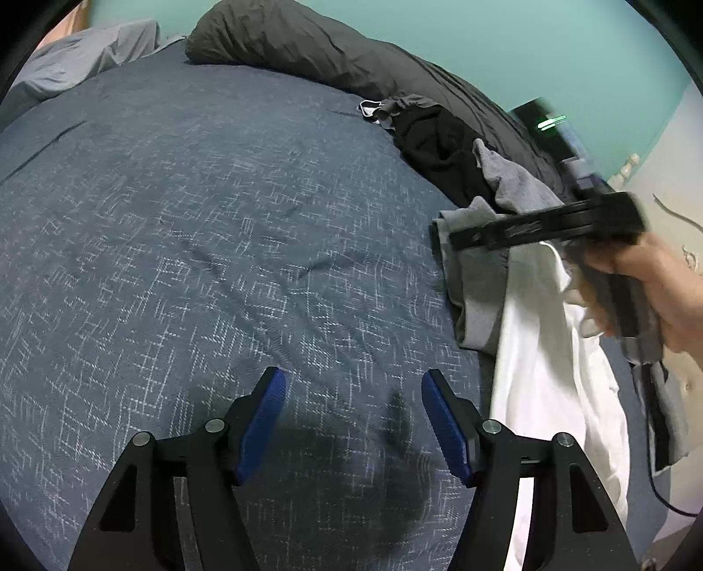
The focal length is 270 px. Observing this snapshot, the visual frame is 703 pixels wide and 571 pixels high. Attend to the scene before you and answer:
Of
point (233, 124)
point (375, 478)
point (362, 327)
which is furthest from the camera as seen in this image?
point (233, 124)

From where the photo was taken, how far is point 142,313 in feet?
0.381

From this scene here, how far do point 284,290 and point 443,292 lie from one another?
0.467 feet

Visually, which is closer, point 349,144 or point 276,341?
point 276,341

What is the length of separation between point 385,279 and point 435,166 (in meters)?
0.281

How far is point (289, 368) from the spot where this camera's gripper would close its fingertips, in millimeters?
35

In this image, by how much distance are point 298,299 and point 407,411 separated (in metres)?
0.098

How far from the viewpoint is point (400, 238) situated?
25.4 centimetres

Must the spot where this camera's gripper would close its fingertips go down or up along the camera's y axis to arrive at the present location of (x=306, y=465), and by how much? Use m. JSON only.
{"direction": "down", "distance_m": 0.048}

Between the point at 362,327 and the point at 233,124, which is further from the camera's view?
the point at 233,124

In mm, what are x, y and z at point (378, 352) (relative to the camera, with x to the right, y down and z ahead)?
(17, 34, 170)

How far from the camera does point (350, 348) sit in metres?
0.162

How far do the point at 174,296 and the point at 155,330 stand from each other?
2.4 centimetres

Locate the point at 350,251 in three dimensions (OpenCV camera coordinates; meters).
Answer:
(-0.001, -0.037, 0.212)

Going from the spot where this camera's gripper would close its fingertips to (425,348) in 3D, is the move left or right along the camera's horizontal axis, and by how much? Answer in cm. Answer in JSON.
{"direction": "right", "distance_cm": 5.3}

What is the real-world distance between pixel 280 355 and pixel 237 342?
0.081 feet

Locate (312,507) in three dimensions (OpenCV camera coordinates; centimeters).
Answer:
(-1.9, 10.2, 10.1)

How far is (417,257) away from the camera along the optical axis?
24.7cm

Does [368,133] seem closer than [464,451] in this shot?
No

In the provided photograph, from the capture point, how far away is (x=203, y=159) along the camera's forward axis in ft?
0.690

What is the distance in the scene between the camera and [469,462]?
0.207ft

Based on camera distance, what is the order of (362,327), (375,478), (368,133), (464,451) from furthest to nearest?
(368,133) > (362,327) > (375,478) > (464,451)

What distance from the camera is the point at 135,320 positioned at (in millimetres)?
112

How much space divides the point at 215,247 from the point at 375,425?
151mm

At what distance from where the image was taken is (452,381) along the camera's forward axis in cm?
18.3

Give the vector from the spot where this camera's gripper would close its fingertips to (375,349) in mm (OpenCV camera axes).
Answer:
(15, -2, 39)

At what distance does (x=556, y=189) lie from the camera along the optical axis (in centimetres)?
68.3
